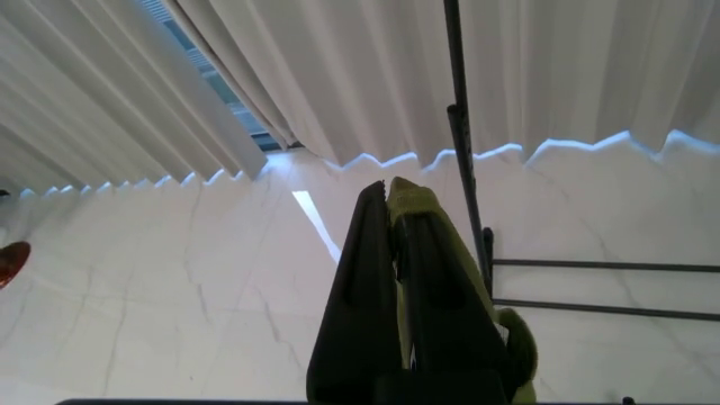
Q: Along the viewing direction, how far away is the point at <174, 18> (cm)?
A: 133
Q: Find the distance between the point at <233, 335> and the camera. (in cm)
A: 139
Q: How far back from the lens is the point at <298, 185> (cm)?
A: 177
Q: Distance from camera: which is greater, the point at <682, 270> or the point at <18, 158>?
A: point at <18, 158>
